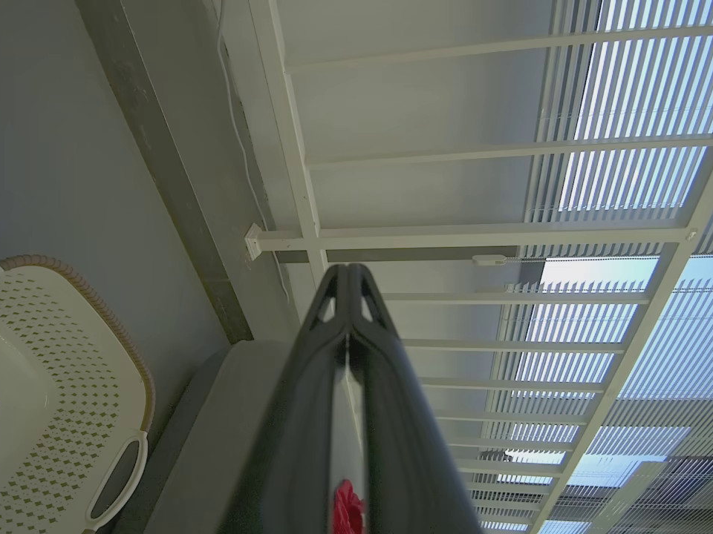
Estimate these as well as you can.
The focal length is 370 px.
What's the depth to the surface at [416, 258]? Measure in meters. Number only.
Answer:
1.044
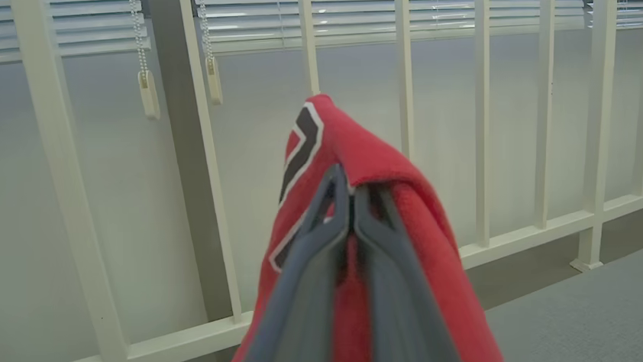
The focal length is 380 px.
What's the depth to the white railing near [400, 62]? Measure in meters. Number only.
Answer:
0.711
